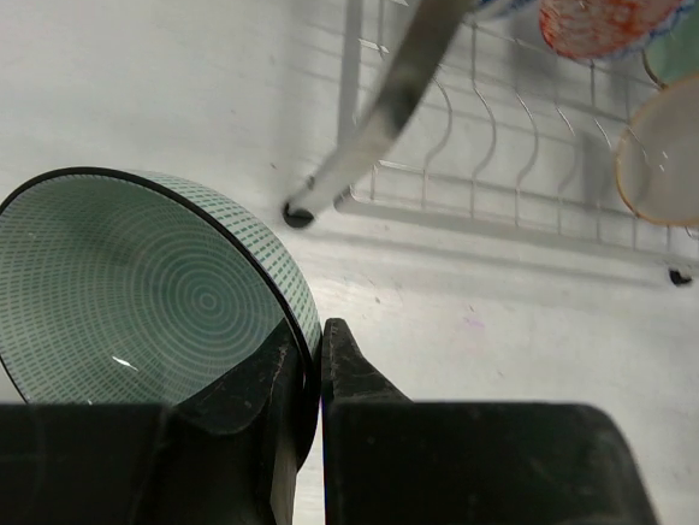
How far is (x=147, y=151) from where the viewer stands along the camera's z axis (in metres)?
0.304

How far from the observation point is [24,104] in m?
0.282

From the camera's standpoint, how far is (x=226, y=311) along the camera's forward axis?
6.36 inches

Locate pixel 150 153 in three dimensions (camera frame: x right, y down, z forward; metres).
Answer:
(-0.130, -0.071, 0.305)

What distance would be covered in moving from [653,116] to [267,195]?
312 millimetres

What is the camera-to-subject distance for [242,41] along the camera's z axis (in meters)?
0.338

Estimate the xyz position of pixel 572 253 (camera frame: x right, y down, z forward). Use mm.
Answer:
(194, -8, 417)

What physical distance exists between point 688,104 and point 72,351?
1.408 feet

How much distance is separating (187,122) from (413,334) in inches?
8.59

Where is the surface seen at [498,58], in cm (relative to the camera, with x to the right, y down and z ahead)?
(13.0, -17.8, 41.9)

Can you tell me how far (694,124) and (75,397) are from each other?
0.430 metres

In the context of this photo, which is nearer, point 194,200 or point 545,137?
point 194,200

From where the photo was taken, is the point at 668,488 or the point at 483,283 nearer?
the point at 483,283

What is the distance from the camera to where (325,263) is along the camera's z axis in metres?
0.336

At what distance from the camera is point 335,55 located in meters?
0.362

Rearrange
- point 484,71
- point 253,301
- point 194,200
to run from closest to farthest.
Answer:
point 194,200 < point 253,301 < point 484,71

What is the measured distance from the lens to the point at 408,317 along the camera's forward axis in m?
0.353

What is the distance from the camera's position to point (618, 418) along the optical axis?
410mm

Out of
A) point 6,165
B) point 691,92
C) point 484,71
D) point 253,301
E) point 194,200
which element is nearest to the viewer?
point 194,200

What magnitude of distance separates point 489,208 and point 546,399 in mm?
162

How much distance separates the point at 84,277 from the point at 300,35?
0.887 ft

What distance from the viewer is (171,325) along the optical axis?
16.9cm

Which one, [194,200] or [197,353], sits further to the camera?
[197,353]
